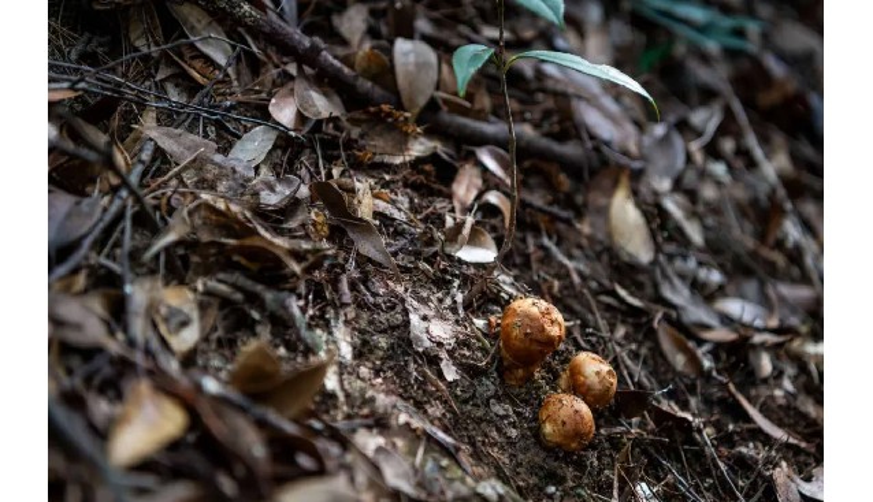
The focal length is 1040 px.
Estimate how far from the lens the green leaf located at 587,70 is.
about 54.7 cm

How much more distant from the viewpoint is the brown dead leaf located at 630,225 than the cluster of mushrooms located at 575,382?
about 16.0 cm

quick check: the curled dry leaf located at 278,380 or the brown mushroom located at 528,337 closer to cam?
the curled dry leaf

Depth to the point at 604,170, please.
about 76.8 cm

